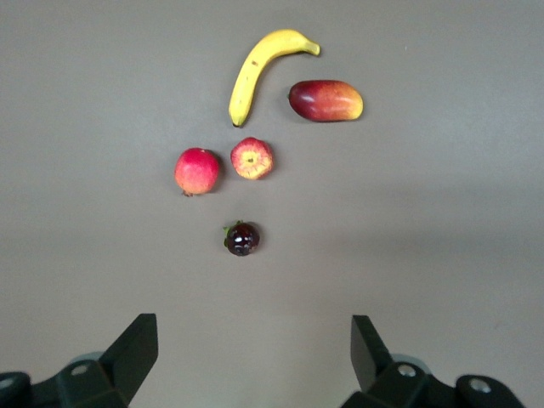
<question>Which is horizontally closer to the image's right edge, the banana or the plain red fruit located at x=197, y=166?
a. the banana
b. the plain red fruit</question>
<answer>a</answer>
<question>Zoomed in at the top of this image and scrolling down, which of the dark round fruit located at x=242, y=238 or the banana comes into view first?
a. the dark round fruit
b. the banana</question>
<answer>b</answer>
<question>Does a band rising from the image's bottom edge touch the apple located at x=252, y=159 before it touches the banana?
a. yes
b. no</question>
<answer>a</answer>
